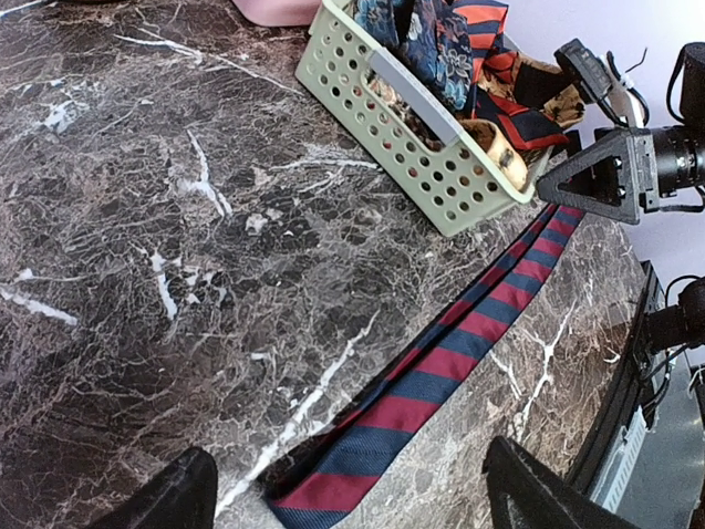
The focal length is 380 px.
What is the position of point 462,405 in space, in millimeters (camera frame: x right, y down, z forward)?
(81, 103, 258)

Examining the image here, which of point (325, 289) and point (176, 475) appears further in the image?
point (325, 289)

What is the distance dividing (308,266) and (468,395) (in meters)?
0.152

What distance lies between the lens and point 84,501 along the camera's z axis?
0.423ft

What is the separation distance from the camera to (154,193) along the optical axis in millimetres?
206

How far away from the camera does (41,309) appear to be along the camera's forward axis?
152 millimetres

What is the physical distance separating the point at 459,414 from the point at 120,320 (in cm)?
23.1

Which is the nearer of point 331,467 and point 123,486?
point 123,486

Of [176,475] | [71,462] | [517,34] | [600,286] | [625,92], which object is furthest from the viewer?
[517,34]

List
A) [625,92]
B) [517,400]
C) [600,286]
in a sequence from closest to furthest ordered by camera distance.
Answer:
1. [625,92]
2. [517,400]
3. [600,286]

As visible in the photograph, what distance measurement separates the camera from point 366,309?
24.9 cm

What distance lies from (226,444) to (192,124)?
0.205 m

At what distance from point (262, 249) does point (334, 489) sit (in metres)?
0.147

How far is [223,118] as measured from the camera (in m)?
0.248

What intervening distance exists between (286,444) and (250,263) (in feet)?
0.350

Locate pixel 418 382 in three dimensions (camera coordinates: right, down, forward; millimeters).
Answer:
(42, 74, 231)

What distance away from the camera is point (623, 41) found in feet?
1.598

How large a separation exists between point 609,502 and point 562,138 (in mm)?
400

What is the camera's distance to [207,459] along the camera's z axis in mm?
88

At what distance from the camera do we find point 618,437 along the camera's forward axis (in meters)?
0.348

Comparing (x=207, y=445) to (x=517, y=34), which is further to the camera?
(x=517, y=34)

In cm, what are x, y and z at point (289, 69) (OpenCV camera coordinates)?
(-5.4, -17.0, 29.8)

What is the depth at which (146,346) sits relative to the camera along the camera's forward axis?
175 millimetres
